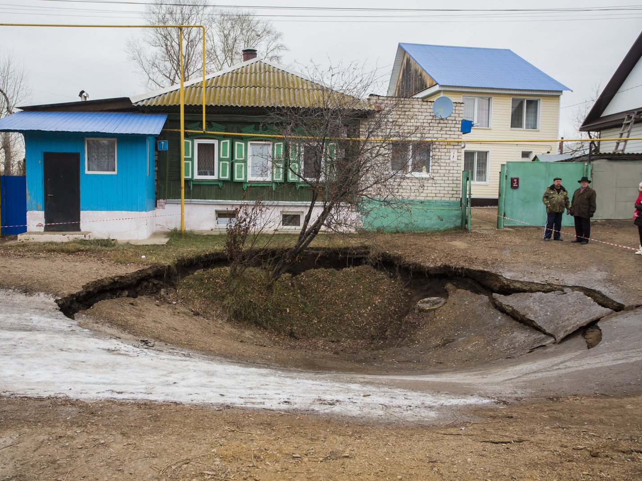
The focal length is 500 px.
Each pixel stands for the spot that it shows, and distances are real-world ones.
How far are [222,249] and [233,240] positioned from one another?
1658 mm

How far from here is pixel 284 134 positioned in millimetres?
10117

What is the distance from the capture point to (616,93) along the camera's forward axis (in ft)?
72.6

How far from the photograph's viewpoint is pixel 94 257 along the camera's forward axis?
10506 mm

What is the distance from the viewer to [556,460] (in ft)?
11.0

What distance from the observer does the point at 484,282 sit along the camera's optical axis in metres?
9.73

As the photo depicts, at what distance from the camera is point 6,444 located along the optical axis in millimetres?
3320

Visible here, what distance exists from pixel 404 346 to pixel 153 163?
9.13m

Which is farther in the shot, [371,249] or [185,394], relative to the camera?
[371,249]

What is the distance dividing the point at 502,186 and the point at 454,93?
34.4 feet

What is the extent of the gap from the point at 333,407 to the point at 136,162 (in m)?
10.4

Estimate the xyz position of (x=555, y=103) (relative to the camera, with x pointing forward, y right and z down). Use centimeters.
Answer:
(2457, 1147, -668)

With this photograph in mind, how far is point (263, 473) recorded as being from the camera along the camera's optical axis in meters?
3.19

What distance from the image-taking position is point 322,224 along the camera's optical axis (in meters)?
9.85

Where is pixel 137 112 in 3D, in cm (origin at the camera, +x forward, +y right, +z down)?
(1426, -521, -363)

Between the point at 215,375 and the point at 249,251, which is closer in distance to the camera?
the point at 215,375

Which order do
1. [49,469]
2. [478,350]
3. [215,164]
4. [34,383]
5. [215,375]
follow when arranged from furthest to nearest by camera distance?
1. [215,164]
2. [478,350]
3. [215,375]
4. [34,383]
5. [49,469]

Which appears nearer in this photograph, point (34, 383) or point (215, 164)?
point (34, 383)

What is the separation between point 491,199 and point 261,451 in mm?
22295

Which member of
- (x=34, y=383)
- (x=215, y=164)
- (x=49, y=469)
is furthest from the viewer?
(x=215, y=164)

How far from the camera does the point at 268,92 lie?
1525 centimetres

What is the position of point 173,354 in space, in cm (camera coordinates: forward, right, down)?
(625, -184, 141)

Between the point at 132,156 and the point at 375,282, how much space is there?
23.0 ft
